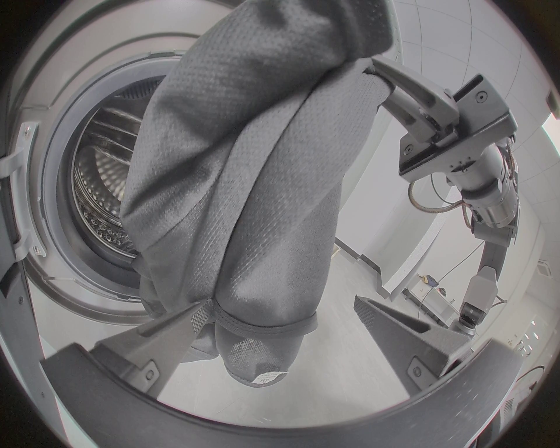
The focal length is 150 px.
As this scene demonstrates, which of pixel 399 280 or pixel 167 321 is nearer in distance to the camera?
pixel 167 321

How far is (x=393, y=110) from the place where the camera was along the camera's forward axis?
7.7cm

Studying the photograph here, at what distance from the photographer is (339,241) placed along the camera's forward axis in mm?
2404

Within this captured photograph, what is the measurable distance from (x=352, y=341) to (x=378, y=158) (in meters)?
2.486

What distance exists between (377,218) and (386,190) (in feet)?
1.507

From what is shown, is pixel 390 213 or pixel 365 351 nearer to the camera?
pixel 365 351

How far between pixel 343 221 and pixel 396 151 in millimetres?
1449

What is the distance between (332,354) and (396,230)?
87.71 inches

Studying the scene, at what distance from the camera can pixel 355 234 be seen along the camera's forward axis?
228.8cm

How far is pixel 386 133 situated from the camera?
1925 mm

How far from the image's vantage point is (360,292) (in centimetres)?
130.6

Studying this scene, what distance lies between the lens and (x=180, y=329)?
2.37 inches

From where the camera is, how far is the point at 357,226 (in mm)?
2268

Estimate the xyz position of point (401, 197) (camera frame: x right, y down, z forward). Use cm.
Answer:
(190.4, -41.6, 194.7)

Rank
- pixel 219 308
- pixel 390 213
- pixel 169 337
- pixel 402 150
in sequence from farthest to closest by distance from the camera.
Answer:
pixel 390 213
pixel 402 150
pixel 219 308
pixel 169 337

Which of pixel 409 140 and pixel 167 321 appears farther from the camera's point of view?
pixel 409 140

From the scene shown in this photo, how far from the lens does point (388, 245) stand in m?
2.115

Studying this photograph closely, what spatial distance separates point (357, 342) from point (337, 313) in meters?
0.228

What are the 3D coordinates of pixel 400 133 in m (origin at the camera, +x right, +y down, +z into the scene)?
(1.949, -1.461, 1.797)

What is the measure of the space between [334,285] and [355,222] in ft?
4.674

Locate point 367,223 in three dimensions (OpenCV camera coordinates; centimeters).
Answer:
(138.1, -0.1, 219.3)

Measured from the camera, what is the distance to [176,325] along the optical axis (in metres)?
0.058

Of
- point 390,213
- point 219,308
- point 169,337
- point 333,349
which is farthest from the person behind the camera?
point 390,213
